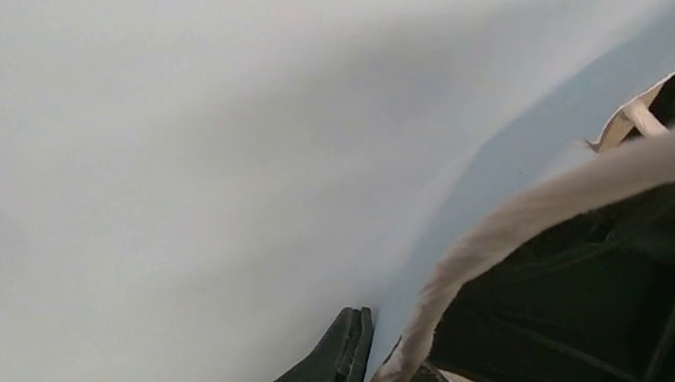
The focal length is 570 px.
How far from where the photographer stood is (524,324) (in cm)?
15.1

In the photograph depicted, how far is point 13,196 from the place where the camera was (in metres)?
0.194

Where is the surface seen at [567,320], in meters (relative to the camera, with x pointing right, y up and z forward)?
(0.063, -0.035, 0.146)

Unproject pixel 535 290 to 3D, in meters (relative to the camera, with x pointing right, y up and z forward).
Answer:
(0.054, -0.027, 0.147)

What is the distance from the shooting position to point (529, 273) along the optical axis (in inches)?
5.73

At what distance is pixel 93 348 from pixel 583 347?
0.519 feet

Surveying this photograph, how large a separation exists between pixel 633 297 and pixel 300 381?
95 millimetres

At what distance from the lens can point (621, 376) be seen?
0.143 m

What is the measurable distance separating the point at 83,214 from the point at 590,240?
15.8 centimetres

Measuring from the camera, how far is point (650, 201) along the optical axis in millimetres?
126

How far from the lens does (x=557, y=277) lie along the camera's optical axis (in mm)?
143

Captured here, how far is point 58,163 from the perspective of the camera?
0.195 metres

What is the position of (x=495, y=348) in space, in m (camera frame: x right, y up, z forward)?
(0.046, -0.046, 0.157)

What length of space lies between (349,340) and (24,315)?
0.133 metres

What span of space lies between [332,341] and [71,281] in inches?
4.72

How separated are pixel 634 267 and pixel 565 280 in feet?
0.058

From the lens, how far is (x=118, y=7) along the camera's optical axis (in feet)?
0.647

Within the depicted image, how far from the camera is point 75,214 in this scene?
195 mm
